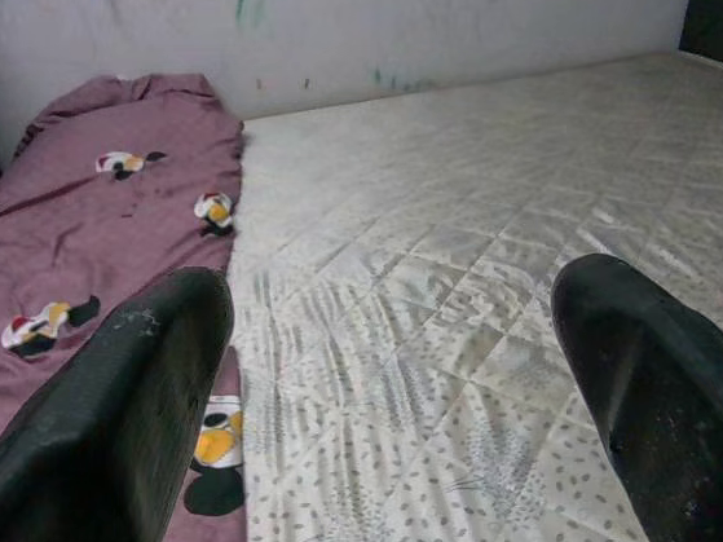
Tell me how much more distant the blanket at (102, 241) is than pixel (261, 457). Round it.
Just about 32 centimeters.
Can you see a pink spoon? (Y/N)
N
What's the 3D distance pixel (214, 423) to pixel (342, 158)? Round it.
Just about 65 centimeters.
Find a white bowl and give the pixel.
I can't spot any white bowl.
